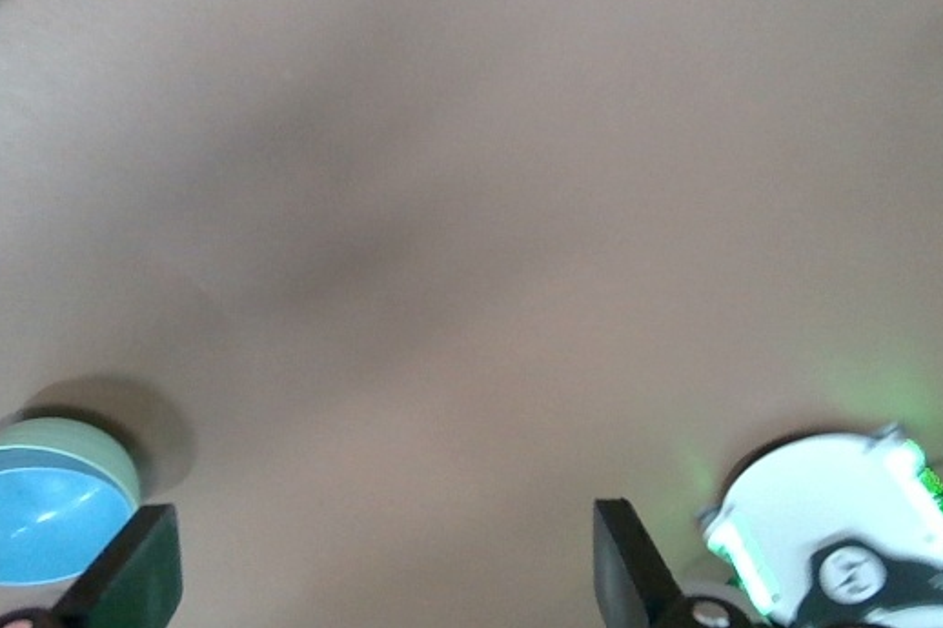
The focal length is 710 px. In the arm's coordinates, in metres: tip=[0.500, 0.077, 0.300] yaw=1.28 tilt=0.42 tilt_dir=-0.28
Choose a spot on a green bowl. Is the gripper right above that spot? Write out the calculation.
Green bowl: pixel (75, 452)
Where the gripper would land: (407, 98)
Offset right in the image ≈ -0.239 m
Offset up in the image ≈ -0.235 m
Image right, in the arm's axes = (cos(yaw), sin(yaw)) = (cos(1.28), sin(1.28)) = (0.287, 0.958)
Image up, in the arm's axes = (-sin(yaw), cos(yaw)) = (-0.958, 0.287)
Move = offset right × image right + offset up × image up = -0.239 × (0.287, 0.958) + (-0.235) × (-0.958, 0.287) = (0.157, -0.296) m
New position = tip + move = (0.500, 0.077) + (0.157, -0.296) = (0.657, -0.219) m
Distance to move = √(0.157² + (-0.296)²) = 0.335 m
Lined up (within 0.02 m)? 0.335 ≥ 0.02, so no
